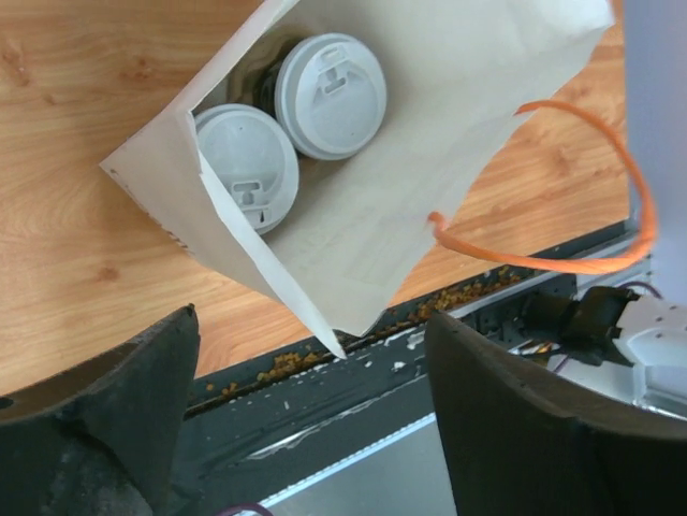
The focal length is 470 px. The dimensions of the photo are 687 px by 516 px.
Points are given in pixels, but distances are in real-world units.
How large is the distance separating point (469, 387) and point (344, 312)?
0.348ft

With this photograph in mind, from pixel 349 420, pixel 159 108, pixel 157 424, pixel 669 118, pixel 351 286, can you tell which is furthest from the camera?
pixel 669 118

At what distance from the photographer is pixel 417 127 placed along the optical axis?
0.320 meters

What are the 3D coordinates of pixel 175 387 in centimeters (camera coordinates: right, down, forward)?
(-4.4, 3.4, 12.0)

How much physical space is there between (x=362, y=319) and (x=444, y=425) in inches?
2.90

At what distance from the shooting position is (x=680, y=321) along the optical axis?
1.556ft

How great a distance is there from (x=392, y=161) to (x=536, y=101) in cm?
10.2

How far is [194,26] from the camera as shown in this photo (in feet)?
1.284

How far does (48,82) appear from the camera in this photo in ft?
1.114

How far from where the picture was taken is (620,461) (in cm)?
5.7

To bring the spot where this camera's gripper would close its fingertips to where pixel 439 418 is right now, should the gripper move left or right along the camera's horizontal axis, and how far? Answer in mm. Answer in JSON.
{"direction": "right", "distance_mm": 37}

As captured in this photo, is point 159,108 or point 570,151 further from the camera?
point 570,151

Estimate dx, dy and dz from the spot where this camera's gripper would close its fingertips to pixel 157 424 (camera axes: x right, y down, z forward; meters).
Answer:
(-0.033, 0.019, -0.045)

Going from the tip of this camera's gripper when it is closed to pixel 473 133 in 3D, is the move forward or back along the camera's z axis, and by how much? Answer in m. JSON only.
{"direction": "forward", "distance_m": 0.106}

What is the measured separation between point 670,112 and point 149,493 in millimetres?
873

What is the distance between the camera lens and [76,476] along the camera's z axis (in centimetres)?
6.8

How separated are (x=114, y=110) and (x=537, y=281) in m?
0.562

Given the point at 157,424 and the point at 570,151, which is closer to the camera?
the point at 157,424

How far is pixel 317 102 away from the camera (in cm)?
33.2

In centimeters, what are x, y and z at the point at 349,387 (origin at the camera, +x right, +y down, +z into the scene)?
(0.6, 14.4, 51.7)

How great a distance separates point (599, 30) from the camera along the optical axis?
244mm

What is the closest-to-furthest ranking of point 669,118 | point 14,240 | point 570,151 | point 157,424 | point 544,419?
point 544,419 → point 157,424 → point 14,240 → point 570,151 → point 669,118

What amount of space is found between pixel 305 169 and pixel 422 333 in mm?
269

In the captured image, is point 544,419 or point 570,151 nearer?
point 544,419

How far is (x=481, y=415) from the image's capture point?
10.0 cm

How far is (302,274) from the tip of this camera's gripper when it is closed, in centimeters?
11.4

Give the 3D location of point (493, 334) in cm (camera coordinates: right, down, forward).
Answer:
(19.2, 9.9, 61.0)
